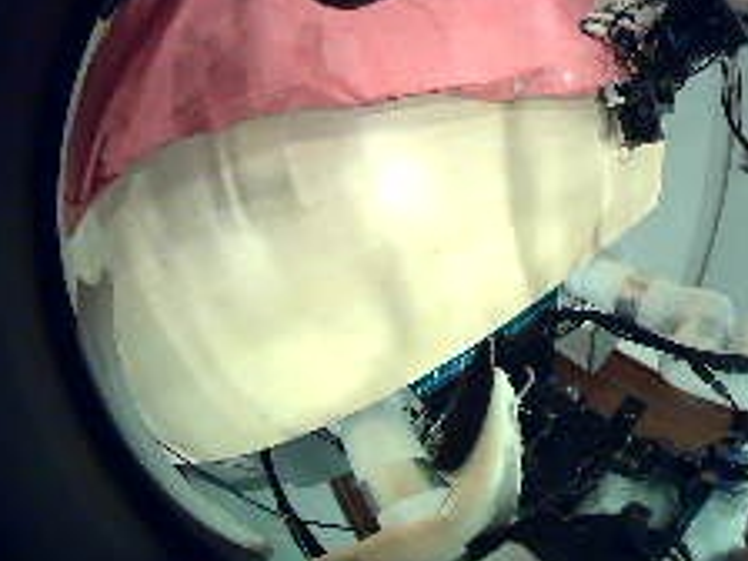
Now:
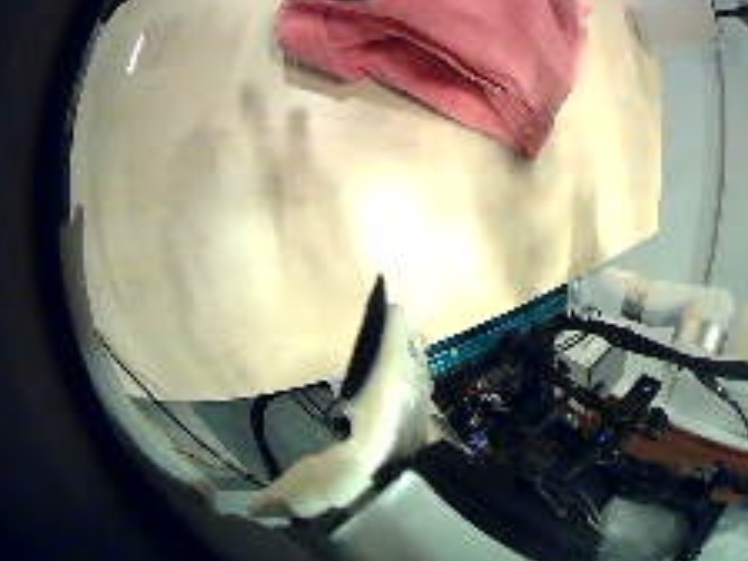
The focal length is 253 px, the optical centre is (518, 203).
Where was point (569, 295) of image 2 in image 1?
[563, 288]
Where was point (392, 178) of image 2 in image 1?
[308, 254]
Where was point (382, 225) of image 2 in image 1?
[315, 304]
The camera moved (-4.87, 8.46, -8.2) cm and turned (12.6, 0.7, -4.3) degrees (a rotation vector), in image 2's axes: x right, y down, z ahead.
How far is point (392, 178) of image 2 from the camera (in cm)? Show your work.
Match in image 1: (308, 254)
Lens distortion: too large to triangulate
Depth: about 22.7 cm
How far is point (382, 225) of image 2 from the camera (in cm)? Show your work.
Match in image 1: (315, 304)
Lens distortion: too large to triangulate
Depth: about 22.5 cm
